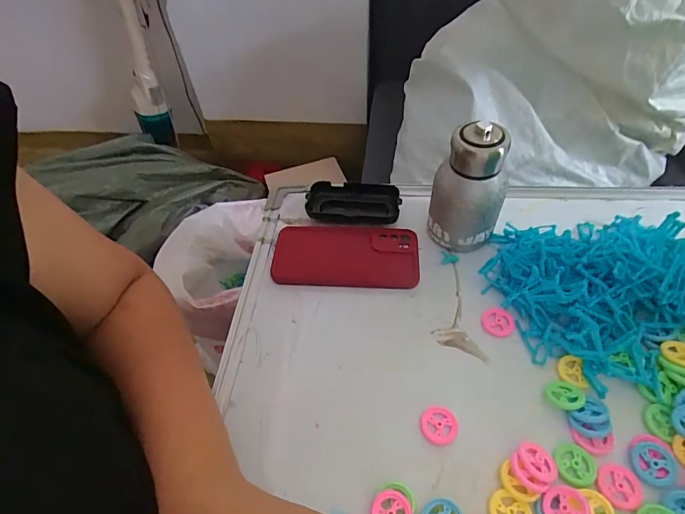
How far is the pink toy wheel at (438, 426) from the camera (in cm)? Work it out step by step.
Edges: (438, 406), (438, 446)
Actual size parallel to the image plane ≈ 3.3 cm
Size in the image = 446 − 406 = 40 px
Focal length ≈ 400 px
Distance = focal length × actual size / size in the image = 400 × 3.3 / 40 = 33.0 cm
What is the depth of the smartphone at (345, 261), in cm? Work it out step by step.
Edges: (273, 254), (419, 259)
Actual size parallel to the image plane ≈ 16.3 cm
Size in the image = √((419 − 273)² + (259 − 254)²) = 146 px
Distance = focal length × actual size / size in the image = 400 × 16.3 / 146 = 44.7 cm
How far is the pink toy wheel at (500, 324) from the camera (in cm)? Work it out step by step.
Edges: (481, 323), (514, 323)
Actual size parallel to the image plane ≈ 3.3 cm
Size in the image = 514 − 481 = 33 px
Distance = focal length × actual size / size in the image = 400 × 3.3 / 33 = 40.0 cm
